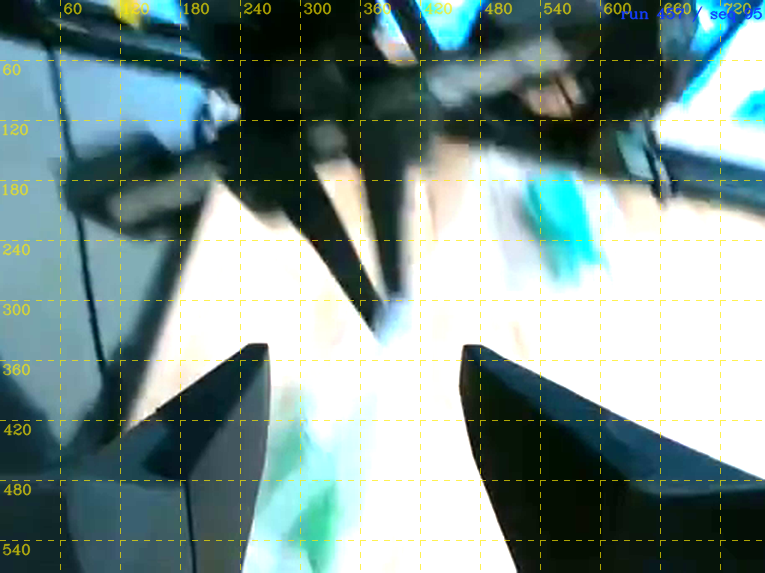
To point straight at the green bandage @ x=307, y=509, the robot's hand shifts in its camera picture down.
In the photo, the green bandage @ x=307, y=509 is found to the left of the gripper.
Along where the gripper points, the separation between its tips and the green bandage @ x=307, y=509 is 149 millimetres.
